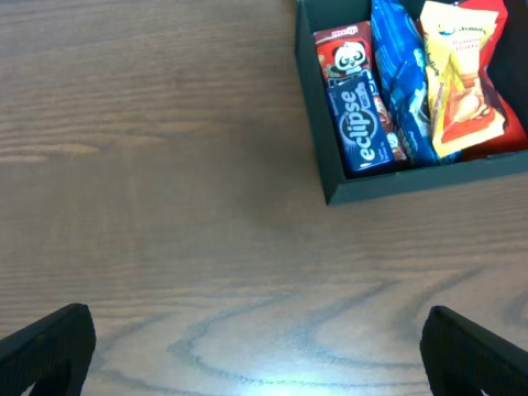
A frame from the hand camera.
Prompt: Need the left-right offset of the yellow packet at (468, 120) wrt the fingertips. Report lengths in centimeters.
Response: 17.0 right

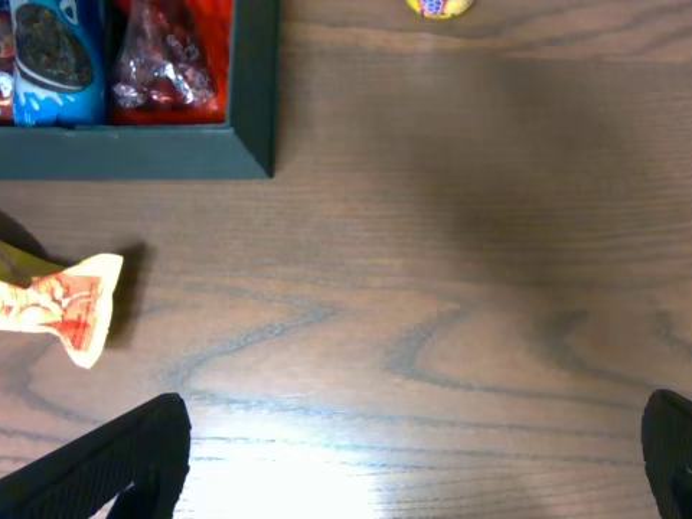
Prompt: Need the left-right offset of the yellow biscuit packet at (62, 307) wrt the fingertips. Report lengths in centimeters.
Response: 19.7 left

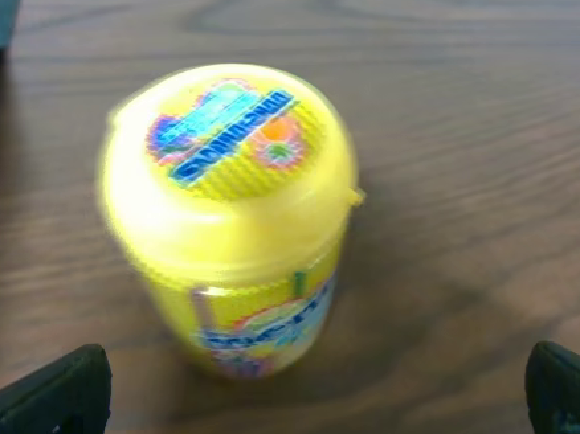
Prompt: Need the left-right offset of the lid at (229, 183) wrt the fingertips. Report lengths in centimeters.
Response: 1.6 left

